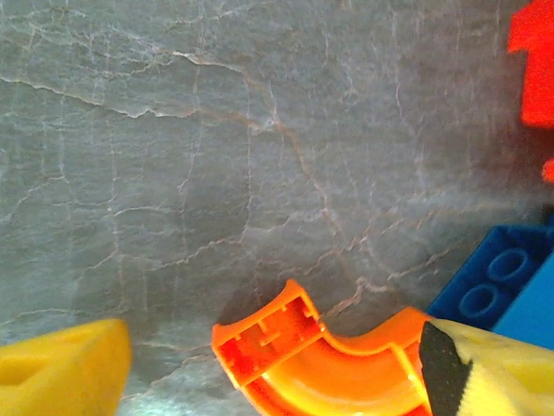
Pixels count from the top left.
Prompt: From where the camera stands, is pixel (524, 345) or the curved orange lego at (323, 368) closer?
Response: Closer: pixel (524, 345)

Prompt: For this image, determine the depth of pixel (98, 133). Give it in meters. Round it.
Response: It's about 0.12 meters away.

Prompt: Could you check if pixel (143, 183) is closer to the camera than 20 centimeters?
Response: Yes.

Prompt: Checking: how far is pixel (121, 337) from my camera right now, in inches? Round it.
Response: Somewhere near 4 inches.

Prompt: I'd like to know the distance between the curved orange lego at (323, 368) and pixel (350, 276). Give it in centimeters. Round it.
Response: ~3 centimeters

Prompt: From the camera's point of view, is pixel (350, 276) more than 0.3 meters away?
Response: No.

